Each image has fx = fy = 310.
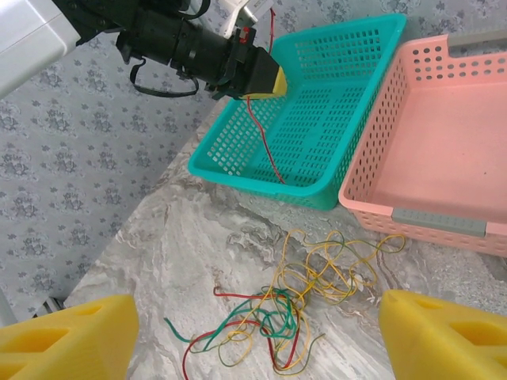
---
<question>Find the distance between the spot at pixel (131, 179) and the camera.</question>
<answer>76.0 centimetres</answer>
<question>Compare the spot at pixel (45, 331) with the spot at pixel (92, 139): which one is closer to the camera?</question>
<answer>the spot at pixel (45, 331)</answer>
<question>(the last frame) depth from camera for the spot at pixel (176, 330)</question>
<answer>46.5 centimetres</answer>
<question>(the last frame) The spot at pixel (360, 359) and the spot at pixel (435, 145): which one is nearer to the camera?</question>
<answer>the spot at pixel (360, 359)</answer>
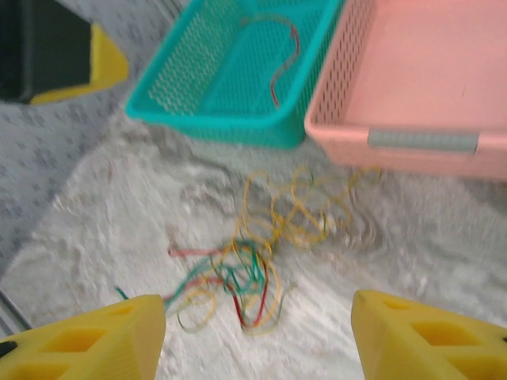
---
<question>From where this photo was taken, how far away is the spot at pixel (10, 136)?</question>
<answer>57.1 centimetres</answer>
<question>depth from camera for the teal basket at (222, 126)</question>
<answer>32.4 centimetres</answer>
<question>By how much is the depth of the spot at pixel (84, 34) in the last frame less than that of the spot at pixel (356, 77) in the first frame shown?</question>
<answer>40.1 centimetres</answer>
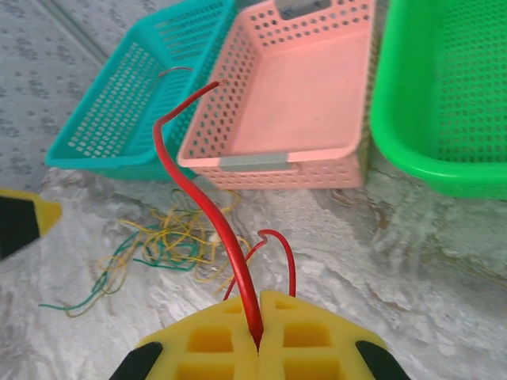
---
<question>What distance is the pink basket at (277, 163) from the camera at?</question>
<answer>29.4 centimetres</answer>
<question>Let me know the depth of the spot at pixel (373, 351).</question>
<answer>5.9 centimetres</answer>
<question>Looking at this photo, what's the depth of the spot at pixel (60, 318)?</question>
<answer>43.8 centimetres</answer>
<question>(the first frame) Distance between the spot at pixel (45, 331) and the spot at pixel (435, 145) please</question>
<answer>47.8 centimetres</answer>
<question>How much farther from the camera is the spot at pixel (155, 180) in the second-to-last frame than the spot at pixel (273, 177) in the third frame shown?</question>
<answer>14.3 centimetres</answer>
